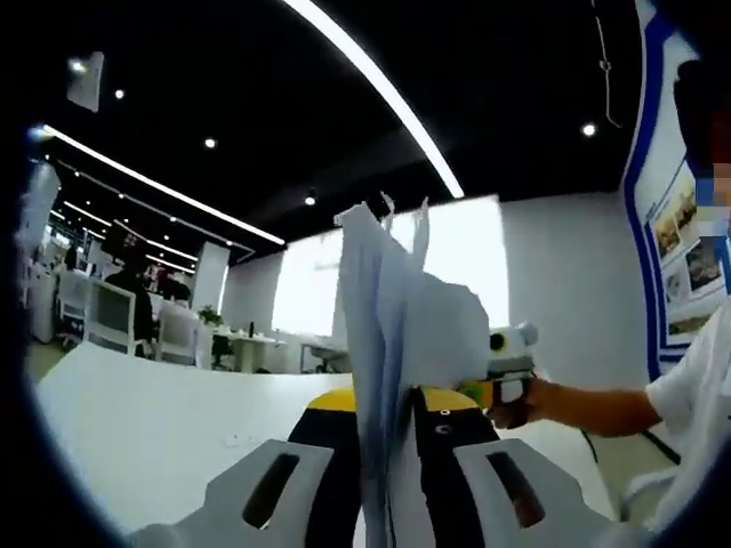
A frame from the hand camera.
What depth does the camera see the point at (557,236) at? 2.107 m
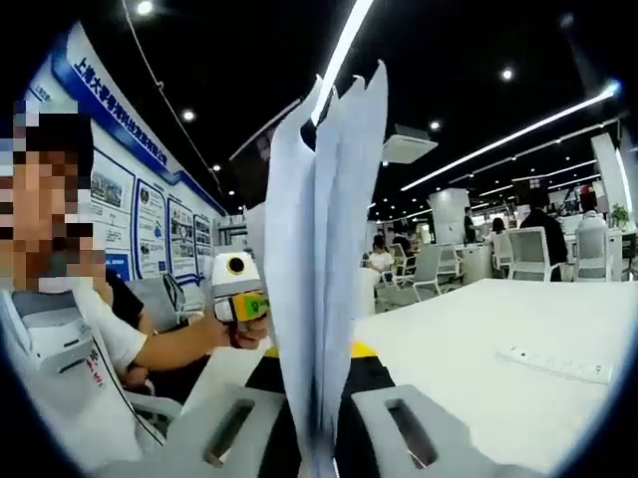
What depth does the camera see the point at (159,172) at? 1.915 m
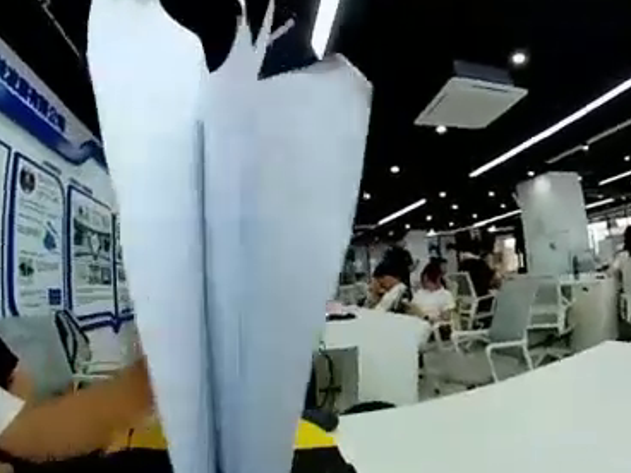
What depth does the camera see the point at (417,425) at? 0.528 m
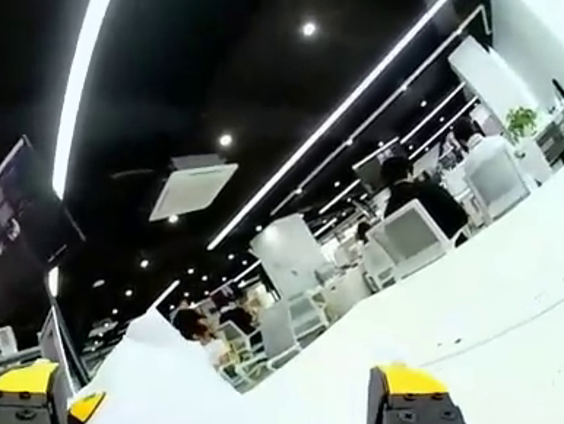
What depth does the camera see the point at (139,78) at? 2.218 m
